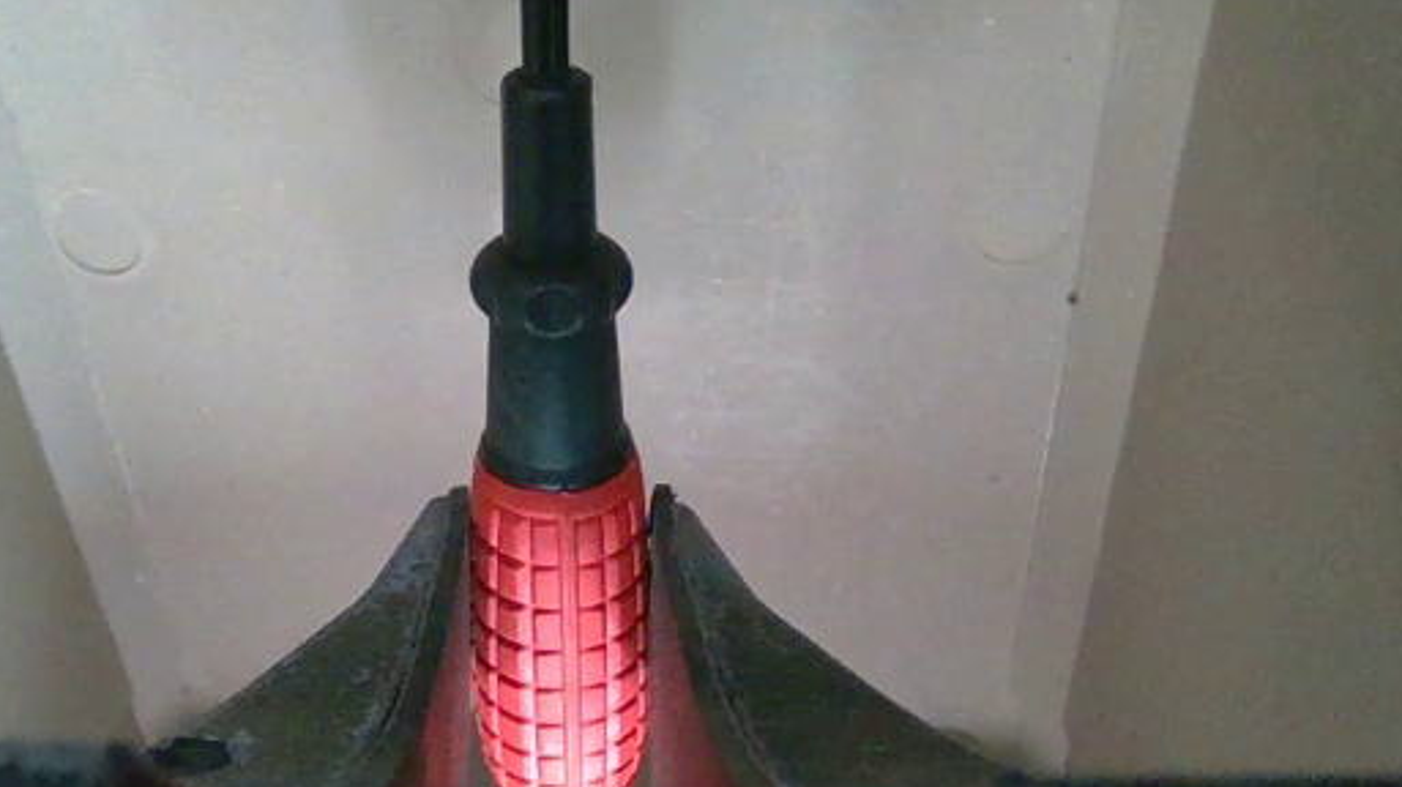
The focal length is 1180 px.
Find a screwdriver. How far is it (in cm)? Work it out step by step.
Location: (556, 474)
Opposite edges: (471, 281), (629, 281)
Size in pixels = 629 - 471 = 158 px
Physical size: about 1.7 cm
Depth = focal length * physical size / size in pixels = 1180 * 1.7 / 158 = 12.7 cm
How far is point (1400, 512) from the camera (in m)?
0.12
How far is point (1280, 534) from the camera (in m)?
0.14
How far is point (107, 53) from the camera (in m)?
0.18
